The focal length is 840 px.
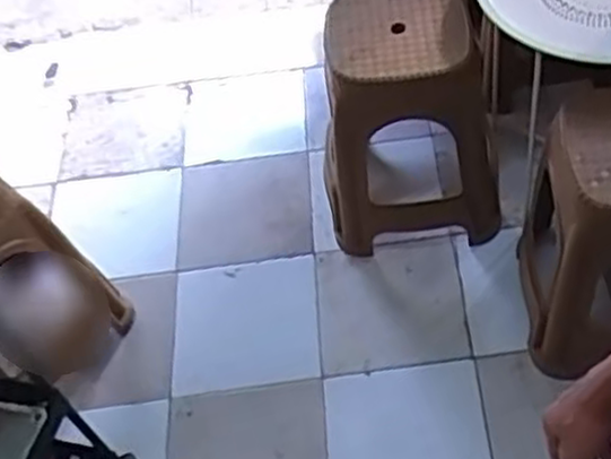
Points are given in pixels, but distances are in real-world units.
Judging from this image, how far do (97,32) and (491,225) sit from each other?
4.069 feet

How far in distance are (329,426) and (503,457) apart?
329 mm

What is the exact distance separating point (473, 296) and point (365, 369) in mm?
267

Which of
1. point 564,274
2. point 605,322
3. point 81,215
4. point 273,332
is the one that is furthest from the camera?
point 81,215

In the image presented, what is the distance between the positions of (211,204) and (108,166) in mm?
265

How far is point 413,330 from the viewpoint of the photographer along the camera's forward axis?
5.514 ft

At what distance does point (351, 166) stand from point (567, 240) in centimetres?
46.9

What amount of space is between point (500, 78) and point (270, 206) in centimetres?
60.4

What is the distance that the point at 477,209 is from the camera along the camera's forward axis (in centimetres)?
176.1

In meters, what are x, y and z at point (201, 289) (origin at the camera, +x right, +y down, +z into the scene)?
(-0.216, 0.128, 1.812)

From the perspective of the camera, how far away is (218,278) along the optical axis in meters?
1.83

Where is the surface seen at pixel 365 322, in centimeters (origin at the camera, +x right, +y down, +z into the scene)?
(12.3, 19.0, 170.9)

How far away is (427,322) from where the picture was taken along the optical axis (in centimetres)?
168.1

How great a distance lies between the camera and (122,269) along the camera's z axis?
6.906ft

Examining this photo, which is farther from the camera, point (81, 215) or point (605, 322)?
point (81, 215)

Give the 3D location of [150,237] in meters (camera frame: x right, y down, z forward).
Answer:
(-0.368, 0.021, 2.089)

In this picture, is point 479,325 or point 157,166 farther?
point 157,166

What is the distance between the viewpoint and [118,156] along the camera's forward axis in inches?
80.10

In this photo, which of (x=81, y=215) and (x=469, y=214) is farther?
(x=81, y=215)

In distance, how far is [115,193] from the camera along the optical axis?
203.3 centimetres

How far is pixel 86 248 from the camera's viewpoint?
2.06 metres

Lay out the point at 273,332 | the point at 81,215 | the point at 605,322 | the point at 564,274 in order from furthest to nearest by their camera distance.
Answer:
the point at 81,215 > the point at 273,332 > the point at 605,322 > the point at 564,274

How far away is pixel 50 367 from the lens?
5.563 ft
